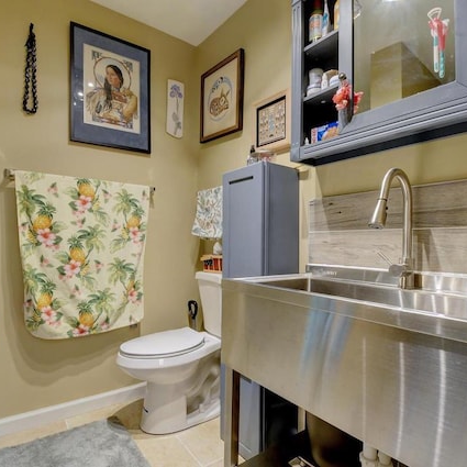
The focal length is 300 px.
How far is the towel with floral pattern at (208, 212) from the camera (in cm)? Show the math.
Edges: (209, 188), (209, 238)
Actual size: about 33.6 cm
Size in the image = 238 - 188 = 50 px
Depth = focal length * actual size / size in the image = 300 * 33.6 / 50 = 201.6 cm
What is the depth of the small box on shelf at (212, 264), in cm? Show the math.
Edges: (200, 263), (222, 263)
Actual size: about 13.5 cm
Size in the image = 222 - 200 = 22 px
Depth = focal length * actual size / size in the image = 300 * 13.5 / 22 = 184.1 cm
